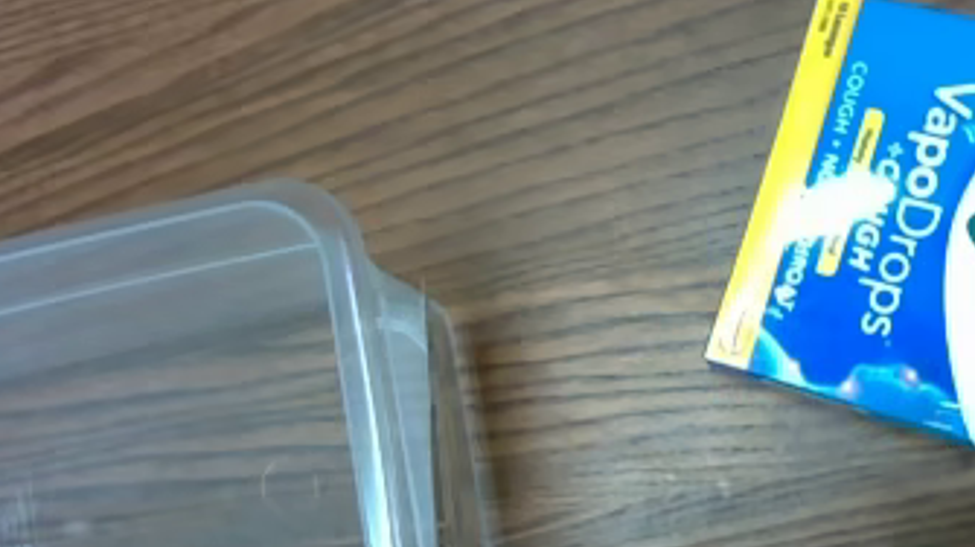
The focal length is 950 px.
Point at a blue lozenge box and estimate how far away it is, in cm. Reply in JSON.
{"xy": [941, 97], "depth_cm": 25.9}
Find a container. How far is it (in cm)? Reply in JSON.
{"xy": [126, 414], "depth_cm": 33.5}
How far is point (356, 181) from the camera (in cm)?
32.2
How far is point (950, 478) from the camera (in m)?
0.282
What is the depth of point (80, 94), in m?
0.344
